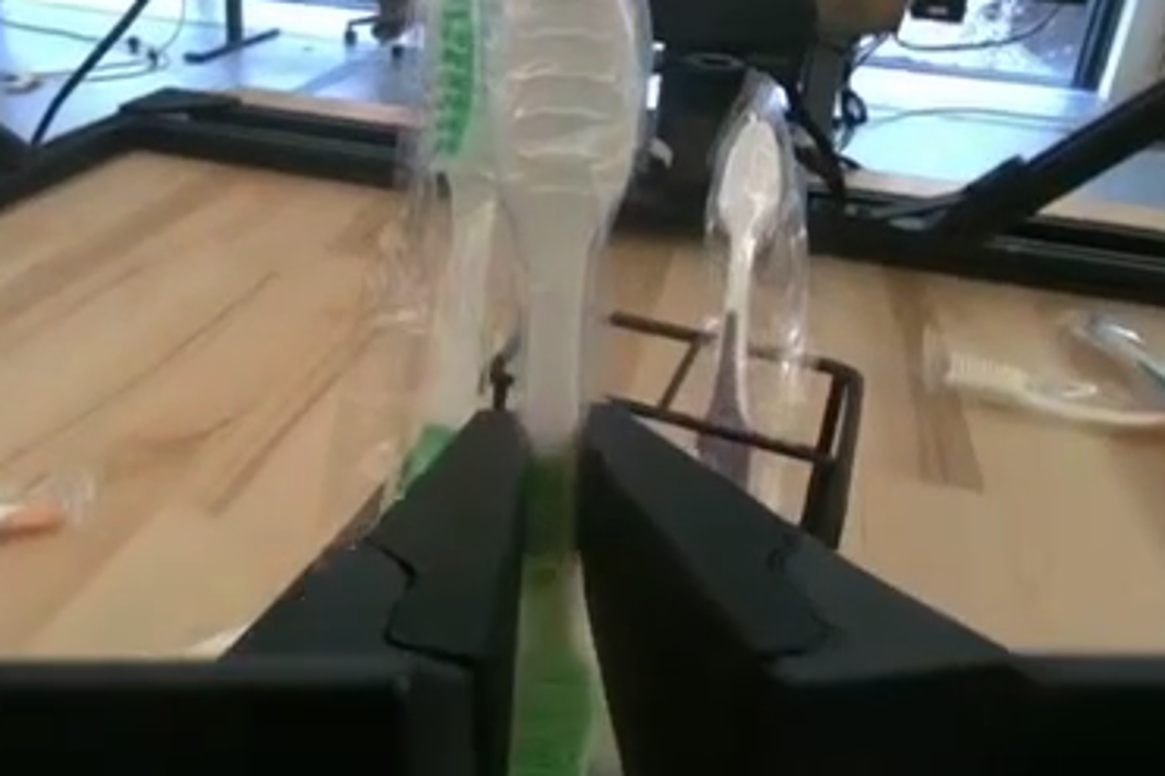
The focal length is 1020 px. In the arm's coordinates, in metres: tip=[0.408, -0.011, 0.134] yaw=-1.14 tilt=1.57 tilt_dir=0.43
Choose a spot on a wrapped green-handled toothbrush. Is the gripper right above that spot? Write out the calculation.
Wrapped green-handled toothbrush: at (547, 105)
Spot straight below the gripper: (555, 447)
Error right in the image ≈ -0.003 m
Error up in the image ≈ 0.009 m
Image right, in the arm's axes = (cos(yaw), sin(yaw)) = (cos(-1.14), sin(-1.14)) = (0.418, -0.909)
Image up, in the arm's axes = (-sin(yaw), cos(yaw)) = (0.909, 0.418)
Move = error right × image right + error up × image up = -0.003 × (0.418, -0.909) + 0.009 × (0.909, 0.418) = (0.007, 0.006) m
Goal = tip + move = (0.408, -0.011) + (0.007, 0.006) = (0.415, -0.005) m
Length of the move = √(0.007² + 0.006²) = 0.009 m
Lined up (within 0.02 m)? 0.009 < 0.02, so yes
